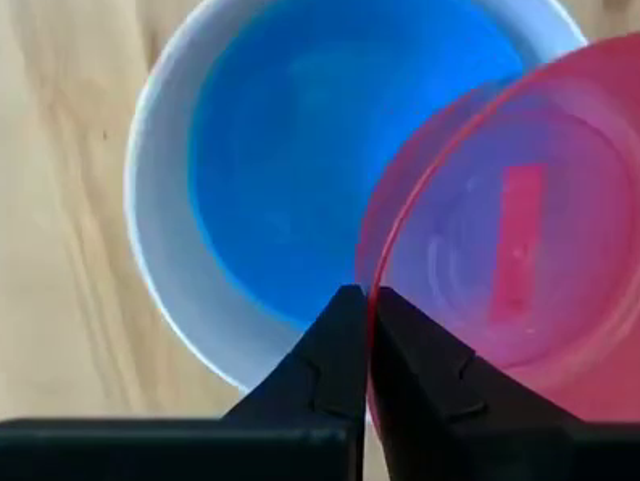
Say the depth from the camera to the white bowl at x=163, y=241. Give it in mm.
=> It's about 166mm away.
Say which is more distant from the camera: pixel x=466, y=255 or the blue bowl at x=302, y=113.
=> The blue bowl at x=302, y=113 is the farther one.
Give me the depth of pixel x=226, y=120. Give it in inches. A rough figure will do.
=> About 7in.
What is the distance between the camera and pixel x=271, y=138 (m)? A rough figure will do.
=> Approximately 0.20m.
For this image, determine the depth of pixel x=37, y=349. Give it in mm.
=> 222mm from the camera.
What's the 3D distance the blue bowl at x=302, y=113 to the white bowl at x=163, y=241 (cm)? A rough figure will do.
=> 7cm or so.
